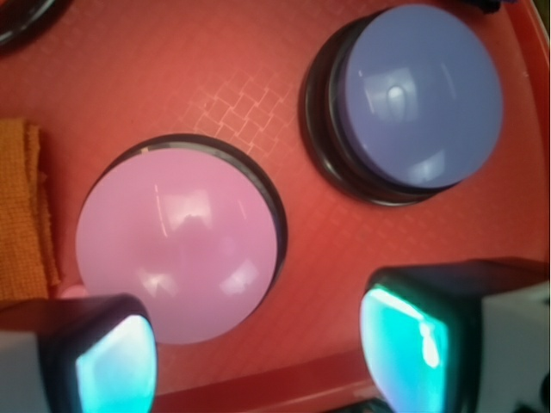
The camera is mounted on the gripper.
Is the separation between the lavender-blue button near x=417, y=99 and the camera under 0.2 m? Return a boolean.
true
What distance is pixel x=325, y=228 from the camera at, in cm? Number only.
13.6
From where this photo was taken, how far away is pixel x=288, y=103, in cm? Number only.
12.9
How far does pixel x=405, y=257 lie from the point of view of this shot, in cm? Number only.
14.4
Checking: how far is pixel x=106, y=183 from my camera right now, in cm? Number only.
9.5
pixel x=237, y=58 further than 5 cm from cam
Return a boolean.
true
